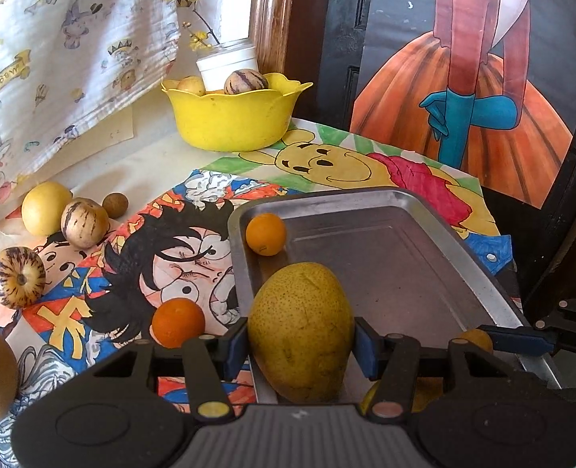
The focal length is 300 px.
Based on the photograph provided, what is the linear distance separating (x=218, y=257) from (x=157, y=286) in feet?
0.184

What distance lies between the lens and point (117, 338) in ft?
0.547

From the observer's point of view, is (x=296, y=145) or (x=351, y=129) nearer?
(x=296, y=145)

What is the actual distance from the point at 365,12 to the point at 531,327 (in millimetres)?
720

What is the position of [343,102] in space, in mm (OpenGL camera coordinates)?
(139, 337, -696)

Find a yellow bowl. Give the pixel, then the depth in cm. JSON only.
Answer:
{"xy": [234, 113], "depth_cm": 34.5}

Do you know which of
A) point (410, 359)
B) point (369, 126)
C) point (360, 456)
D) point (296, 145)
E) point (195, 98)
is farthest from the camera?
point (369, 126)

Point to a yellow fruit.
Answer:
(44,211)

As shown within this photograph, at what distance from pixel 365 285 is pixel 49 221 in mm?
305

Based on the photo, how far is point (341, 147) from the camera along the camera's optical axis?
1.532ft

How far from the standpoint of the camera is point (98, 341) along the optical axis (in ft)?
0.529

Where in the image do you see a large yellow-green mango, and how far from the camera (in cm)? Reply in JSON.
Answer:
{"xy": [302, 330], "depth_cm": 11.7}

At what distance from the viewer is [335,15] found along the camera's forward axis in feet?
1.876

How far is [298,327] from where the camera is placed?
0.117m

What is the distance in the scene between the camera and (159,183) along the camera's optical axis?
335 mm

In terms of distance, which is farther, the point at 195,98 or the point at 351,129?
the point at 351,129

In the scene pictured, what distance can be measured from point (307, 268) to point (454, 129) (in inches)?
27.01

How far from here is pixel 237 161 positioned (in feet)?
1.283

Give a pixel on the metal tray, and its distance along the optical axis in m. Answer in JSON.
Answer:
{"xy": [398, 261], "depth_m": 0.245}

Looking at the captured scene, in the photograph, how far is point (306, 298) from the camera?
0.126 meters

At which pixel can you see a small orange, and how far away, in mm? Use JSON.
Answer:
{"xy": [266, 233], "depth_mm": 233}

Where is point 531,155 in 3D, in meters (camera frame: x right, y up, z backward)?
(0.630, 0.220, -0.561)
